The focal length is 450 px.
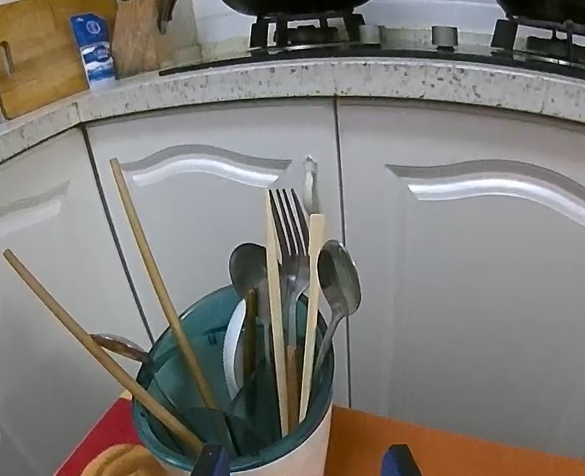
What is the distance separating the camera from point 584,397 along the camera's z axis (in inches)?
21.14

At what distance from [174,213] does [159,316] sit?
26.7cm

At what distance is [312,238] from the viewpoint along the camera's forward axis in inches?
9.80

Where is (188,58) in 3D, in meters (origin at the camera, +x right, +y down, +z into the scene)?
(-0.272, -0.496, 1.118)

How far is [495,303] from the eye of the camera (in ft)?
1.804

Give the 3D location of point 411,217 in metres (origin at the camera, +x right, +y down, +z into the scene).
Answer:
(0.150, -0.030, 0.556)

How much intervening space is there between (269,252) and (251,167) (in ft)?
1.244

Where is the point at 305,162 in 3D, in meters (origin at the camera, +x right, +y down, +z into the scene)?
(0.017, -0.098, 0.574)

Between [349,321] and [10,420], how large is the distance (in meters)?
0.590

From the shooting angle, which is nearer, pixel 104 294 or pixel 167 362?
pixel 167 362

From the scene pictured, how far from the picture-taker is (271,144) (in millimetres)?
588

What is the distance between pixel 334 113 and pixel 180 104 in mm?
212

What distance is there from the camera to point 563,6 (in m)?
0.523

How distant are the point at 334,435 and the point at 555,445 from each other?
51.9 centimetres

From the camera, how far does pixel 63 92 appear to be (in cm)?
92.3

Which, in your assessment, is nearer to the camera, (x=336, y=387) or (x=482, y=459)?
(x=482, y=459)

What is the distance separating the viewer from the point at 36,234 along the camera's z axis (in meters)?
0.646

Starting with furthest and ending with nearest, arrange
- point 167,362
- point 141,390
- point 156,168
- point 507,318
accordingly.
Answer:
point 156,168
point 507,318
point 167,362
point 141,390

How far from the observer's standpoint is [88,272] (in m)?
0.762

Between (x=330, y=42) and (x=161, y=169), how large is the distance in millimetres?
376

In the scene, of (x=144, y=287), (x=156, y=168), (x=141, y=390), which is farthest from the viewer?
(x=144, y=287)

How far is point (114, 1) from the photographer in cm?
99.5
